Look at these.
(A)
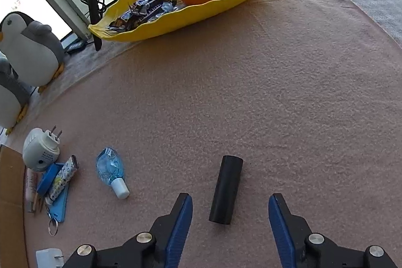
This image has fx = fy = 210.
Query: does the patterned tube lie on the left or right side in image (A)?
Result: Left.
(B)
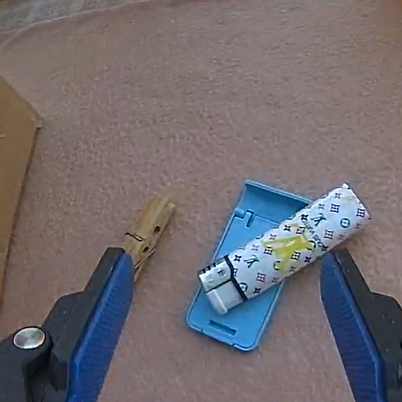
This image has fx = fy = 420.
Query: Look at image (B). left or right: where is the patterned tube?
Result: Right.
